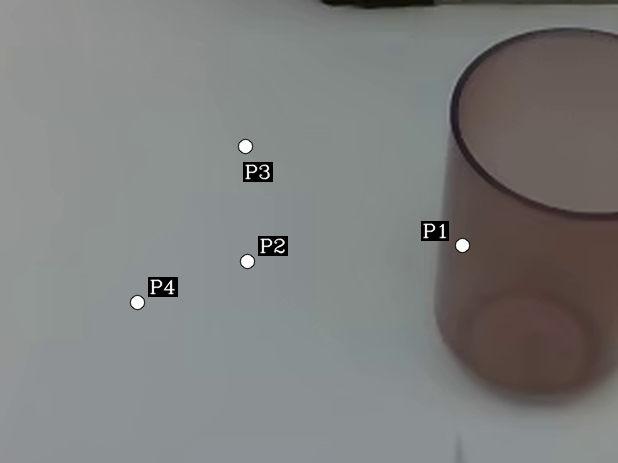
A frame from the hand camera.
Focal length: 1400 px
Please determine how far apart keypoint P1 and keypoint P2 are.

Approximately 9.5 cm

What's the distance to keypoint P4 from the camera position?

Approximately 45.3 cm

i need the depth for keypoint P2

Approximately 46.2 cm

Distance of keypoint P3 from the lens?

Approximately 49.2 cm

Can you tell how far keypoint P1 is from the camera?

Approximately 39.2 cm

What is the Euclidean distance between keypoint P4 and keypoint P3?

Approximately 7.4 cm

